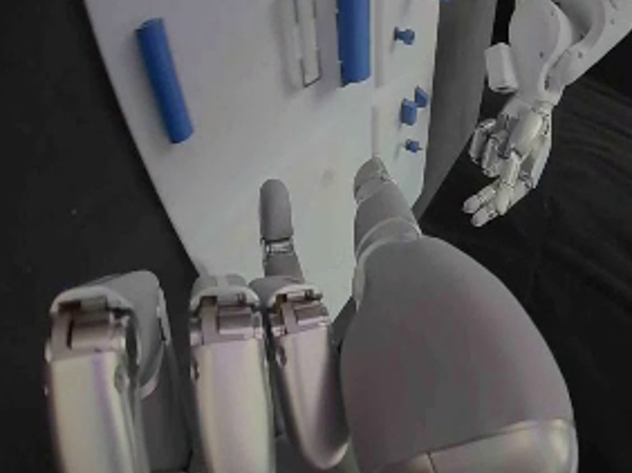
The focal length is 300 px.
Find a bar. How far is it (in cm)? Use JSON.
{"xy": [164, 79], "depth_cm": 11.6}
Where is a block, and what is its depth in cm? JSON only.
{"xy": [355, 30], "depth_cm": 19.6}
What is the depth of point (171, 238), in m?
0.167
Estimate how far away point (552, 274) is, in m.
0.905
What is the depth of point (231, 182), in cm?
19.2
